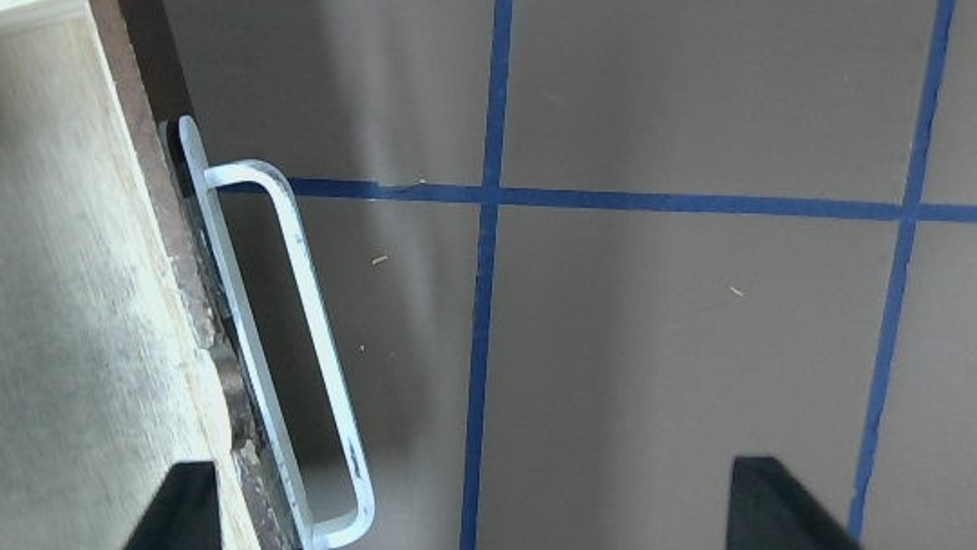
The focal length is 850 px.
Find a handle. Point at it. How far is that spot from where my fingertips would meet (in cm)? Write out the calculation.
Where the fingertips would meet: pixel (473, 475), depth ≈ 15.9 cm
Handle: pixel (348, 527), depth ≈ 35.6 cm
Ahead = object depth - fingertip depth = 35.6 - 15.9 = 19.7 cm
Right of the fingertips ≈ -3.8 cm
Down from the fingertips ≈ 7.0 cm
Distance = √(ahead² + right² + down²) = √(19.7² + (-3.8)² + 7.0²) = 21.2 cm
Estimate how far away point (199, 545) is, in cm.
13.1
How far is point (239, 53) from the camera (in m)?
0.453
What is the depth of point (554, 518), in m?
0.515
